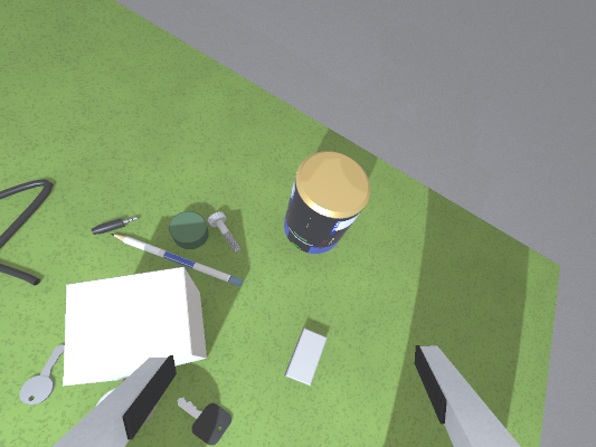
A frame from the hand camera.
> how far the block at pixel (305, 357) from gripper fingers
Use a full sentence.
The gap from the gripper tips to the block at pixel (305, 357) is around 23.9 centimetres.
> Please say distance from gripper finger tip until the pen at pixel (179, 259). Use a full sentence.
The pen at pixel (179, 259) sits 27.9 centimetres from the gripper's fingertips.
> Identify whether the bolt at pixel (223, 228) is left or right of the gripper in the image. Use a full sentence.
To reach the bolt at pixel (223, 228), the hand has to go left.
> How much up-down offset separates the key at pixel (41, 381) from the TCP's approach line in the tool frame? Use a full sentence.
In the eye-in-hand camera, the up/down gap between the gripper's aim and the key at pixel (41, 381) is 12.7 centimetres down.
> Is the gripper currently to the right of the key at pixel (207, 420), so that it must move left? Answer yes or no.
yes
